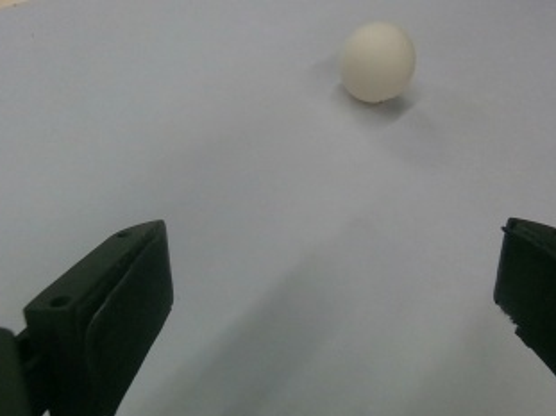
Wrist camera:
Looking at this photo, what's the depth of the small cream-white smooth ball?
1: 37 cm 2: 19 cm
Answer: 2
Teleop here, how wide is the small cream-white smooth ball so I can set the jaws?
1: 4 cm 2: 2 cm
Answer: 1
